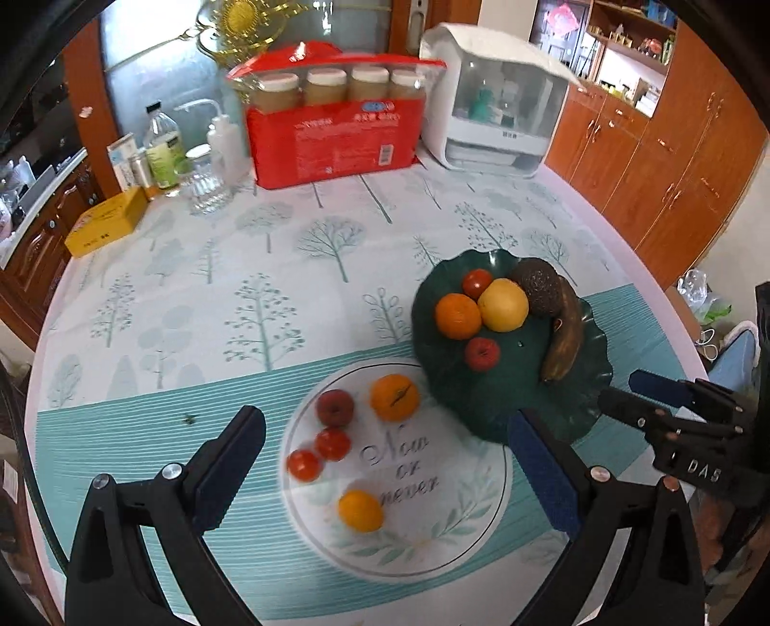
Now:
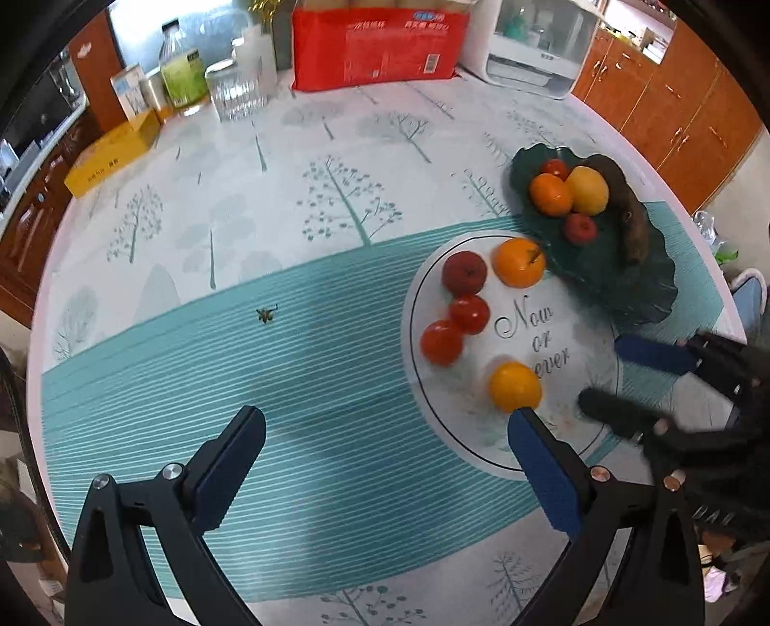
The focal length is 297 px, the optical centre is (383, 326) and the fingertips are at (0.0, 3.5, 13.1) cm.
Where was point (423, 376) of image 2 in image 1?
[292, 487]
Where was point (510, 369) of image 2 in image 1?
[351, 496]
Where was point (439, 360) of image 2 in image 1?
[302, 477]
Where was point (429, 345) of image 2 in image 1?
[290, 468]
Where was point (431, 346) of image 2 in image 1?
[291, 469]
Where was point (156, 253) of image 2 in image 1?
[125, 345]
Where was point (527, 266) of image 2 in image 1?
[392, 404]
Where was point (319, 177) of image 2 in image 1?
[247, 297]
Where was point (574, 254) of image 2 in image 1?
[471, 381]
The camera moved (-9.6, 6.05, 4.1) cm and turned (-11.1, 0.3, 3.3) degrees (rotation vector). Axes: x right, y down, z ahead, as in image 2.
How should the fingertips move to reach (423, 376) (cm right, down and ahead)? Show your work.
Same point in image 1: (292, 487)
Lens distortion: too large to triangulate
Depth ≈ 19.0 cm
Right of the camera = (x − centre x) × depth ÷ focal length = (423 − 383) × 19.0 ÷ 297 = 2.6 cm
Down from the camera = (y − centre y) × depth ÷ focal length = (376 − 326) × 19.0 ÷ 297 = 3.2 cm
Offset = (right, down, depth) − fingertips = (2.6, 3.2, 19.0) − (0.0, 3.5, 13.1) = (2.6, -0.3, 5.9) cm
Would closing now pinch that exact spot? no
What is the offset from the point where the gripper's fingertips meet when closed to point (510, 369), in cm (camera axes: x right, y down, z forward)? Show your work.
Same point in image 1: (351, 496)
Lens distortion: too large to triangulate
Depth ≈ 16.9 cm
Right of the camera ≈ 7.8 cm
Down from the camera ≈ 2.7 cm
Offset = (right, down, depth) − fingertips = (7.8, 2.7, 16.9) − (0.0, 3.5, 13.1) = (7.8, -0.8, 3.8) cm
Would closing now pinch that exact spot? no
